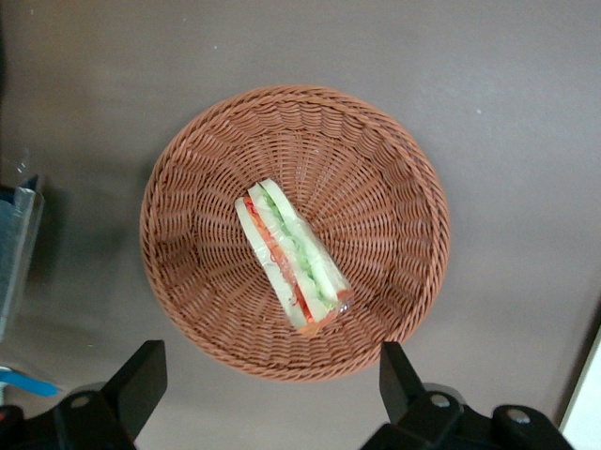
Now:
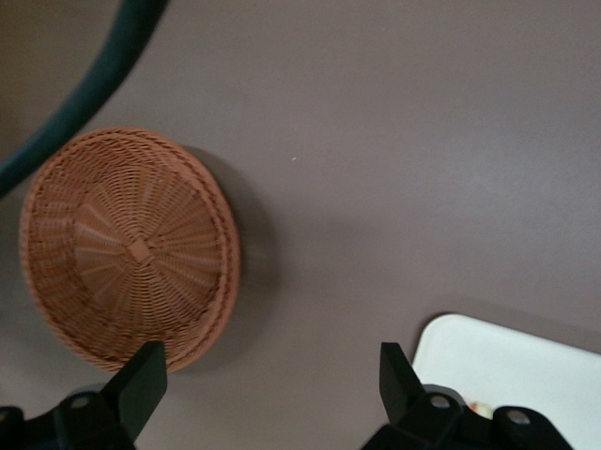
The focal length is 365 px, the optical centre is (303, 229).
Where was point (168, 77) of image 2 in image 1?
[311, 15]
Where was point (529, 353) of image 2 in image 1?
out of view
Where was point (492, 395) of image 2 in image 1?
out of view
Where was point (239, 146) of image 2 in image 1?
[411, 100]
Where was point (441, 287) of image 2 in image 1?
out of view
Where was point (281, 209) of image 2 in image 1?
[461, 171]
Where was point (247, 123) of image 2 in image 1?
[420, 71]
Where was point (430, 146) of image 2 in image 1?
out of view
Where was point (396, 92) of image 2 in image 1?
out of view
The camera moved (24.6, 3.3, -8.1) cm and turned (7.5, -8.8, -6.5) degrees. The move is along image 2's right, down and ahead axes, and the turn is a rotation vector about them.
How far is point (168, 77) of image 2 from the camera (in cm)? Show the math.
Match in image 1: (311, 15)
Lens distortion: small
Corrected for the turn = (311, 15) rotated by (-7.5, 8.8, 6.5) degrees = (386, 77)
Disparity in x = 386 - 168 = 218 px
Pixels from centre = 386 - 303 = 83 px
Depth = (focal length * move right - pixels from centre * move ahead) / disparity = (365 * 24.6 - 83 * (-8.1)) / 218 = (8979 - (-672.3)) / 218 = 9651.3 / 218 = 44.3 cm
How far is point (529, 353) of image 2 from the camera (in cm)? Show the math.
Match in image 1: out of view, so can't triangulate
Depth by eye: about 38.3 cm
